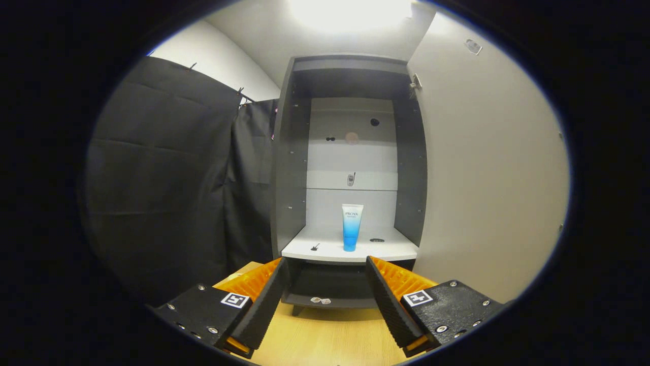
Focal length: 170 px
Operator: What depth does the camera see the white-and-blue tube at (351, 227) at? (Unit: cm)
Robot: 38.4 centimetres.
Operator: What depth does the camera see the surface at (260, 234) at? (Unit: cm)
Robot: 92.0 centimetres.
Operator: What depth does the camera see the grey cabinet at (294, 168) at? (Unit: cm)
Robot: 48.3 centimetres.
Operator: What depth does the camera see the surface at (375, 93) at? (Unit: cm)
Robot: 54.7 centimetres.
